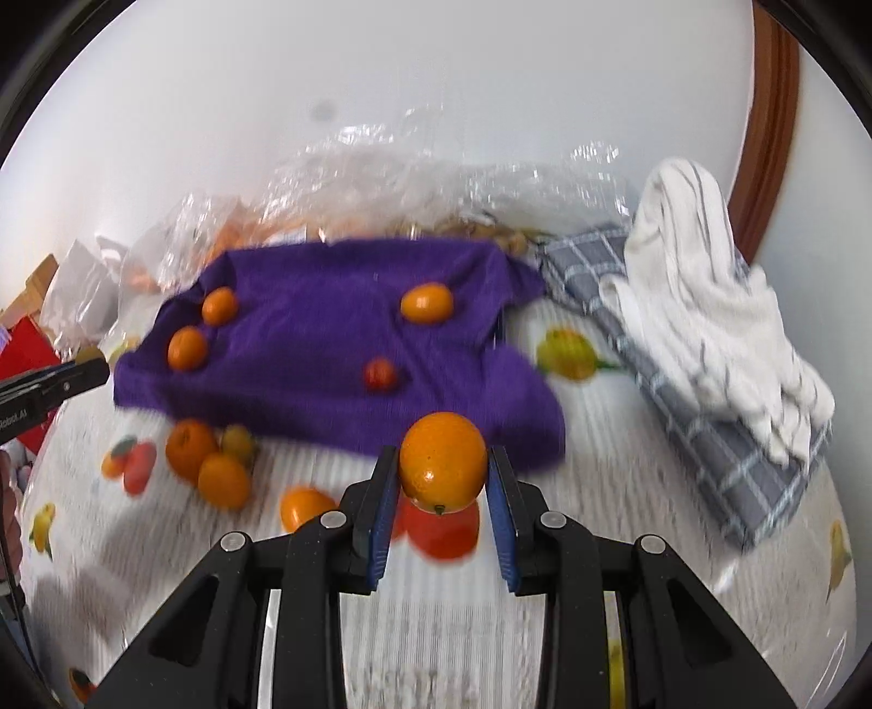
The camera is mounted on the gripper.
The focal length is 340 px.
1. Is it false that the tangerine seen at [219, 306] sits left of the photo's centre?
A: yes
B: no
B: no
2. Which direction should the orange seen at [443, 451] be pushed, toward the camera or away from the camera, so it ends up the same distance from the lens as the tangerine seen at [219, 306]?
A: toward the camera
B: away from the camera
B: away from the camera
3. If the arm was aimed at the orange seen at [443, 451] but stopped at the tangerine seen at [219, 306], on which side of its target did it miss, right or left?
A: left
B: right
A: left
